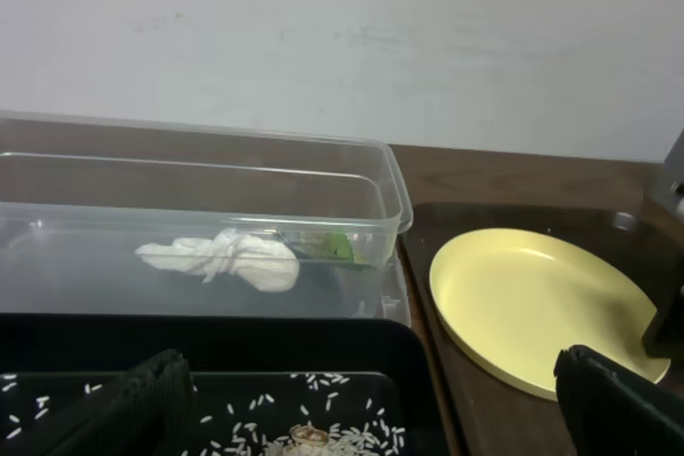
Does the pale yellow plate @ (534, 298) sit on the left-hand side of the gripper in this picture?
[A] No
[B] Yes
[A] No
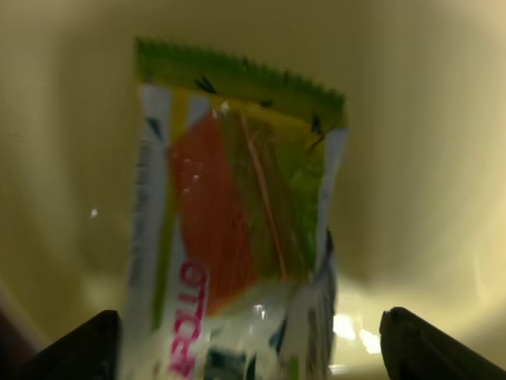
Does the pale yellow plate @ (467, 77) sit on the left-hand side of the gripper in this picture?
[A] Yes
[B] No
[B] No
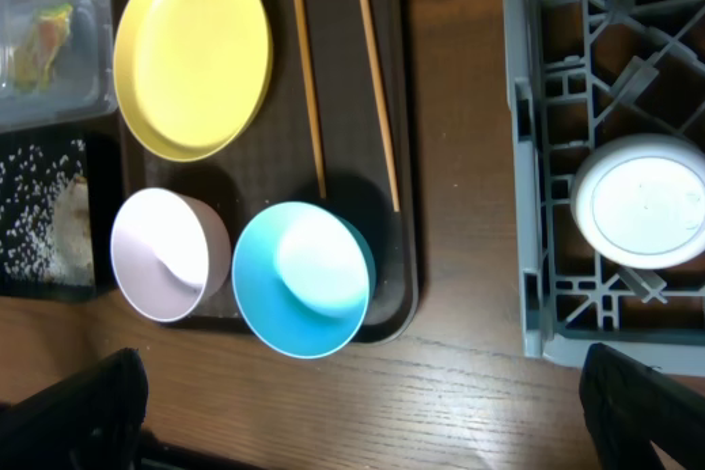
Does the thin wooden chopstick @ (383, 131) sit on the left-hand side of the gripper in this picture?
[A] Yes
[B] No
[B] No
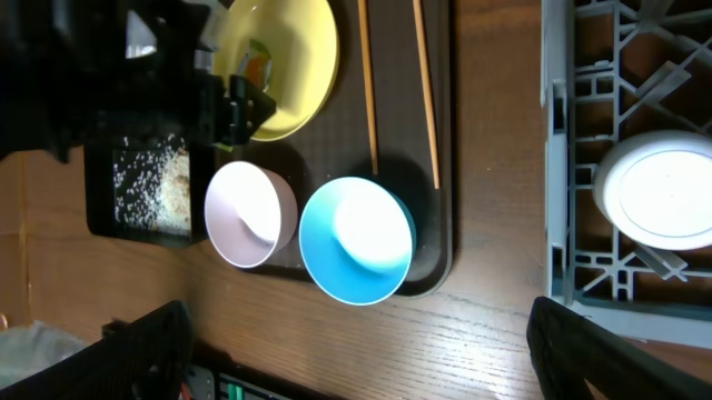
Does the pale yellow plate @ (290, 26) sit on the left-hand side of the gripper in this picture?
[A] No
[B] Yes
[B] Yes
